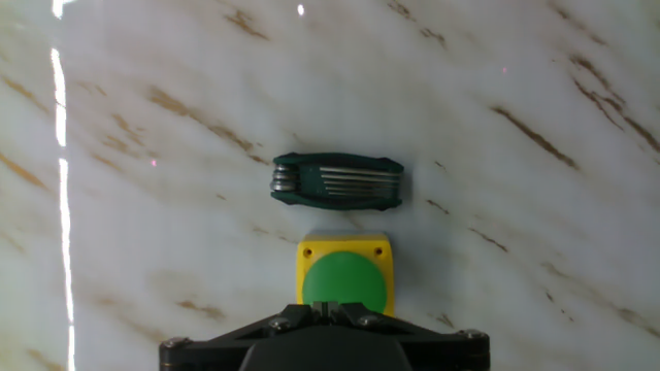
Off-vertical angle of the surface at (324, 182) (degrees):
85
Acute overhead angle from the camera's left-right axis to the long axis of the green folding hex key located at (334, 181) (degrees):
0
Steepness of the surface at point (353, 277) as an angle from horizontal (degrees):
17
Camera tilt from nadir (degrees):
4
